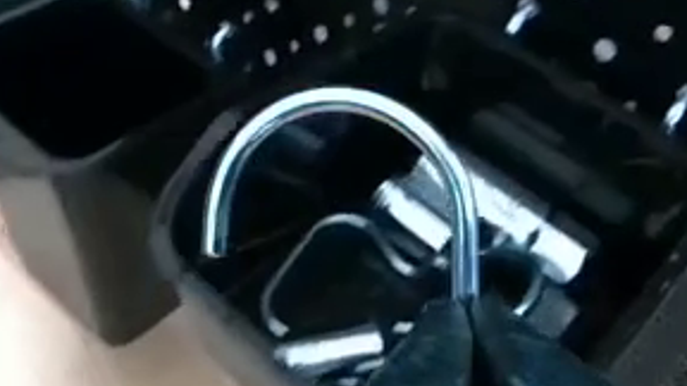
real distance the point at (32, 184) to the point at (595, 165) (inches):
8
camera range to the point at (542, 365) (inches):
3
the point at (542, 365) ↔ the point at (406, 53) distance (inches):
6
est. distance the point at (635, 177) to the point at (666, 301) (inches):
2
